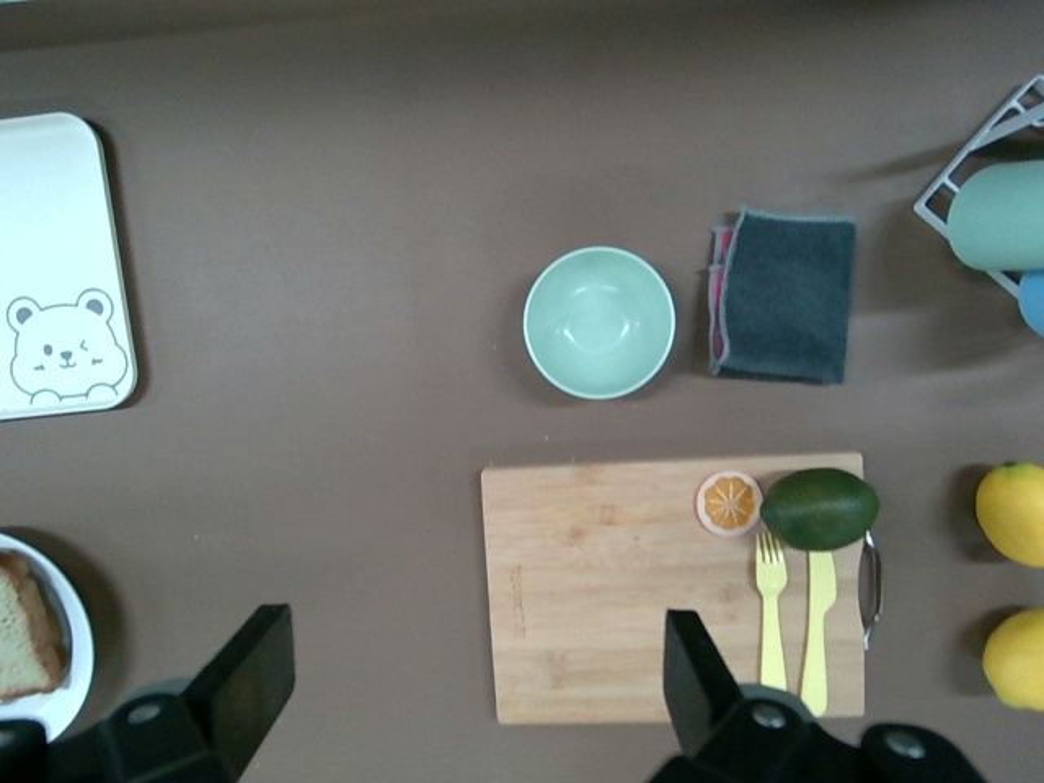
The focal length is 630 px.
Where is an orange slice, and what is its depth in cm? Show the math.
Location: (729, 496)
Edges: (722, 533), (733, 472)
Apparent size = sqrt((733 - 722)^2 + (533 - 472)^2) = 62 px
Actual size: about 5.4 cm
Distance from the camera = focal length * actual size / apparent size = 630 * 5.4 / 62 = 54.9 cm
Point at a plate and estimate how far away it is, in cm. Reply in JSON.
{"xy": [56, 710], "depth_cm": 59.1}
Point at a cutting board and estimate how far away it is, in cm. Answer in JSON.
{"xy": [596, 547], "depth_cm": 55.6}
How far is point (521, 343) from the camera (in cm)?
56.1
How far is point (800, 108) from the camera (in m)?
0.527
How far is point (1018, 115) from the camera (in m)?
0.504
